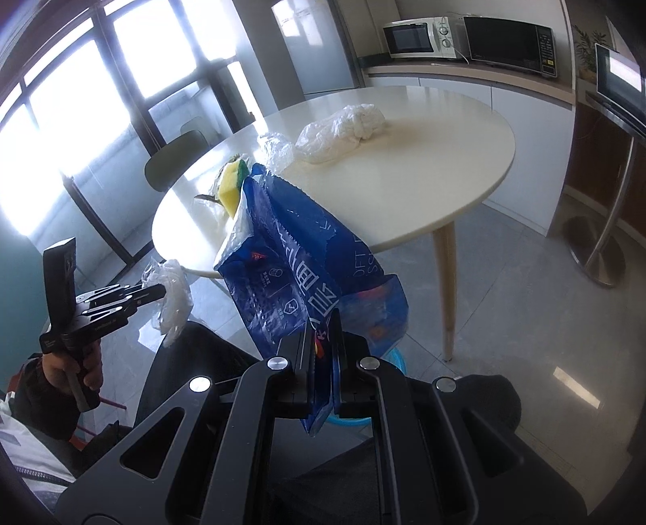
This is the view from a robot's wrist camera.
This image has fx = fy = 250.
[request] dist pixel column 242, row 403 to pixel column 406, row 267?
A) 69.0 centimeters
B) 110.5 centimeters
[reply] B) 110.5 centimeters
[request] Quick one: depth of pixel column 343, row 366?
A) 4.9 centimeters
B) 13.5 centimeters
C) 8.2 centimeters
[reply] C) 8.2 centimeters
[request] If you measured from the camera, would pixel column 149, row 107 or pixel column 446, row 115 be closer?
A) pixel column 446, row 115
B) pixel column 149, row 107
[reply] A) pixel column 446, row 115
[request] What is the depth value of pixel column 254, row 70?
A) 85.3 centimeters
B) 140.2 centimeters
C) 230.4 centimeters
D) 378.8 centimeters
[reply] B) 140.2 centimeters
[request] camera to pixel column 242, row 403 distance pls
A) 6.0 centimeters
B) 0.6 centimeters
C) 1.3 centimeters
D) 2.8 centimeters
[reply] A) 6.0 centimeters
